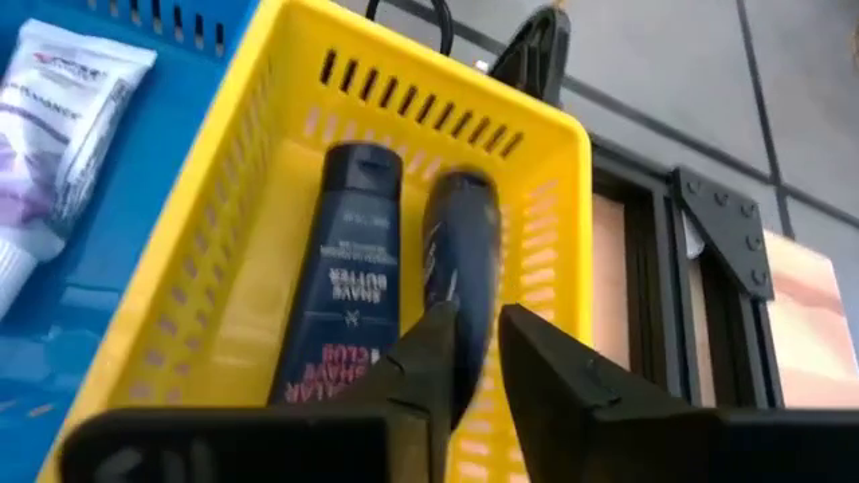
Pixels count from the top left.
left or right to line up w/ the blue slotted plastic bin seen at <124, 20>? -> That's left.
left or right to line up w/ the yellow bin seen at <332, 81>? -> That's left.
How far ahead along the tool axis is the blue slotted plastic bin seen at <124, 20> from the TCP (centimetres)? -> About 8.6 centimetres.
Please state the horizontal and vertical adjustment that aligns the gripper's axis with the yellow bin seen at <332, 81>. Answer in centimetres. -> Aligning the claw with the yellow bin seen at <332, 81> in the gripper's own frame takes 4.4 centimetres left and 5.6 centimetres up.
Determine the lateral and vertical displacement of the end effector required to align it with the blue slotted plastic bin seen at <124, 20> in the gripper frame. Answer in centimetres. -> The gripper should go 12.6 centimetres left and 7.7 centimetres up.
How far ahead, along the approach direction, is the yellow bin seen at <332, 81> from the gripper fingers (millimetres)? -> 61 millimetres forward.
